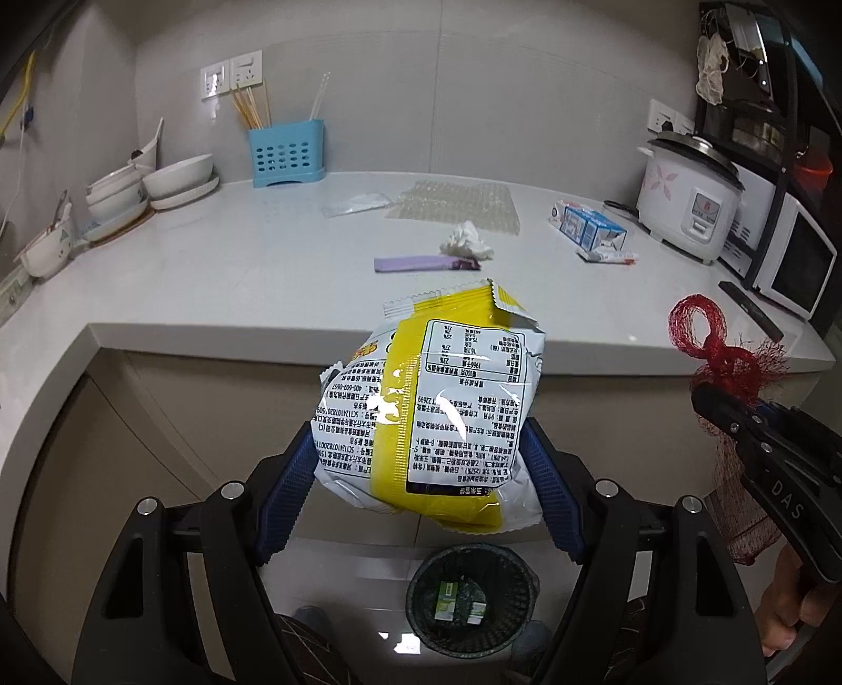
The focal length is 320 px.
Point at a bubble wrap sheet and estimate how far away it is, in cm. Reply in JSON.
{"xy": [487, 205], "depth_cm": 46.1}
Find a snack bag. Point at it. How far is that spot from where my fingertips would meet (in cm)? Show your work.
Where the fingertips would meet: at (417, 431), depth ≈ 13.1 cm
Snack bag: at (416, 427), depth ≈ 9.8 cm
Ahead = object depth - fingertip depth = 9.8 - 13.1 = -3.3 cm
Right of the fingertips ≈ 0.0 cm
Down from the fingertips ≈ -1.0 cm
Total distance = √(ahead² + right² + down²) = √((-3.3)² + 0.0² + (-1.0)²) = 3.4 cm
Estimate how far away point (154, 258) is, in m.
0.329
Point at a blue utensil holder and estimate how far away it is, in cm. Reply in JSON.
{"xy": [284, 150], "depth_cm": 52.5}
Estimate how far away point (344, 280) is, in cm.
28.3
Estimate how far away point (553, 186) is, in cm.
64.6
